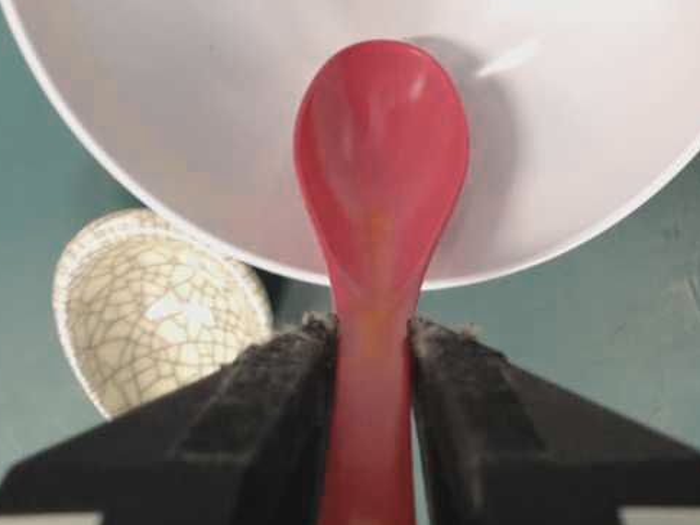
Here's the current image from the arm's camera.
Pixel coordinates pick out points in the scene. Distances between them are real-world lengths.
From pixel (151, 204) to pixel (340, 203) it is 2.1 in.
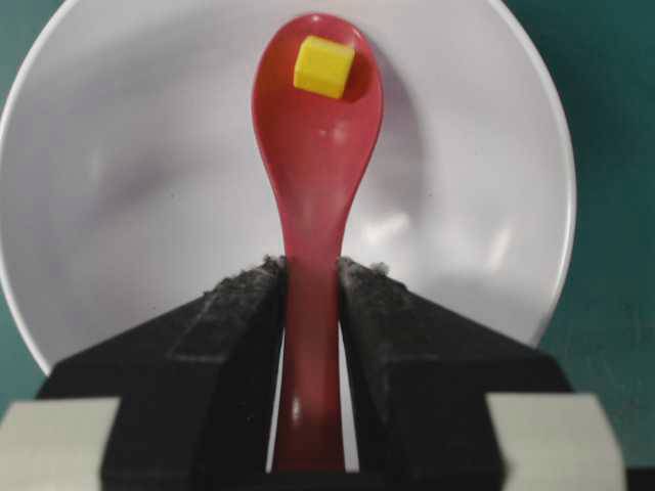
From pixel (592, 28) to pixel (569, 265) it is 3.3 in.
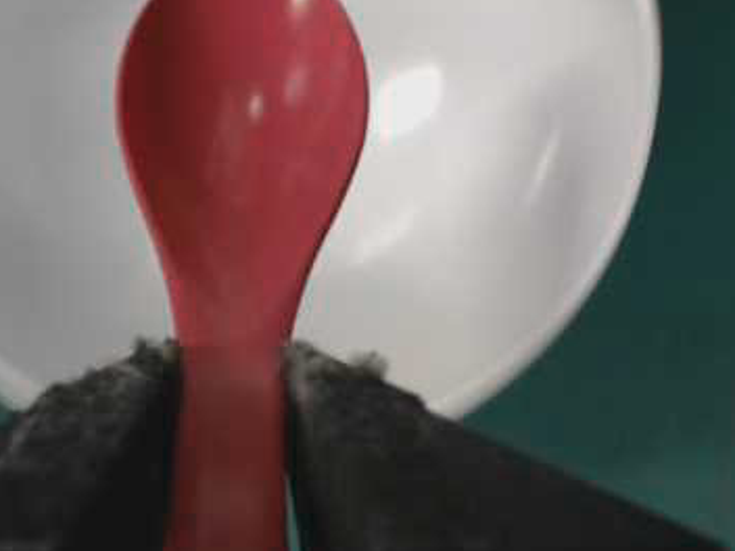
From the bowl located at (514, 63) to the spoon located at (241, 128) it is 5.0 in.
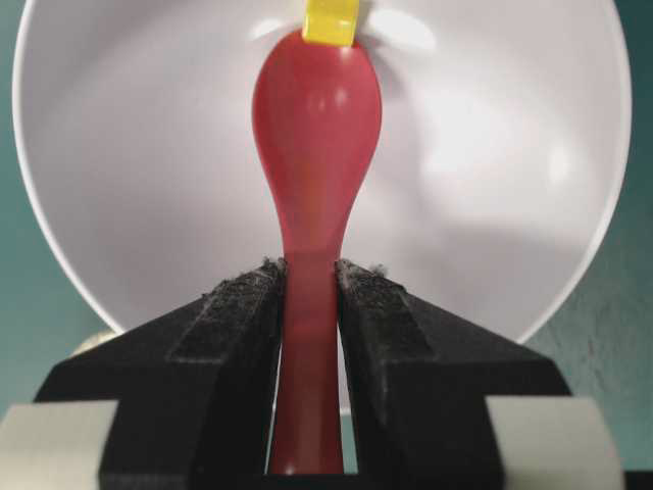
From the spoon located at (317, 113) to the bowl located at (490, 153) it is 2.3 in.
